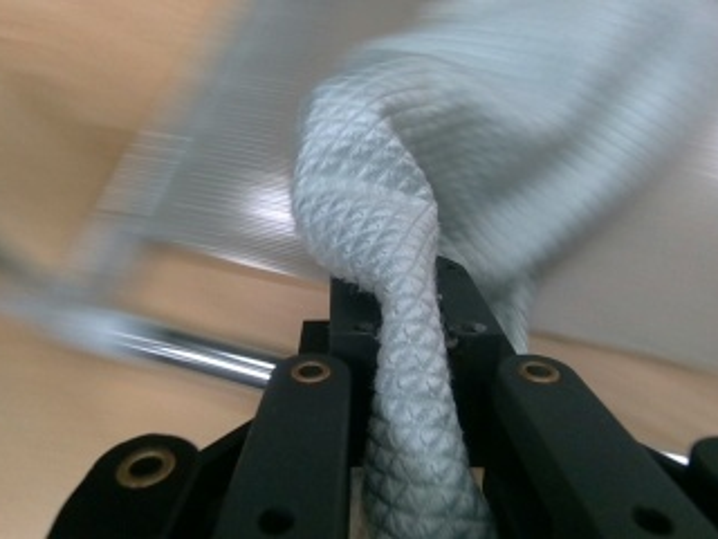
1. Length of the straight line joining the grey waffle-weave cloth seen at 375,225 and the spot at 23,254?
About 11.1 cm.
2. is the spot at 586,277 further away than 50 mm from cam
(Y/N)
Y.
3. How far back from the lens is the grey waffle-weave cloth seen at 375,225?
About 8.8 cm.
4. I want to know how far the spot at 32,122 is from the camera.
About 16.3 cm.
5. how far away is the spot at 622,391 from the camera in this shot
About 10.3 cm.
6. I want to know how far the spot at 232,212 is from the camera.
About 13.6 cm.
